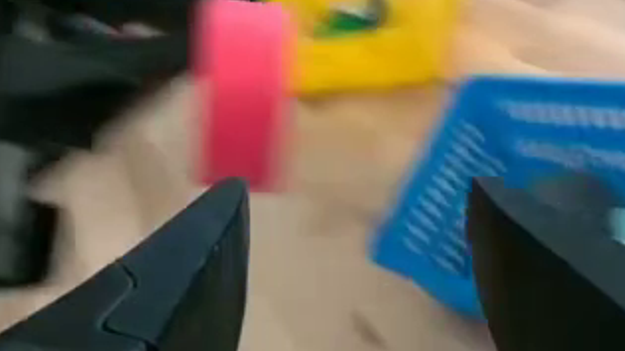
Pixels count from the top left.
**What's the range from the camera to pixel (528, 143)? Report lengths in millimetres.**
333 millimeters

**how far away is pixel (181, 16) from the camera in this shot
Report lengths in millimetres.**
216 millimeters

**What's nearer the camera in this picture, pixel (552, 102) or pixel (465, 74)?**
pixel (552, 102)

**How far back from the lens is pixel (600, 32)? Report lengths in millimetres.**
383 millimeters

**camera distance: pixel (161, 248) less than pixel (362, 70)? Answer yes or no.**
yes

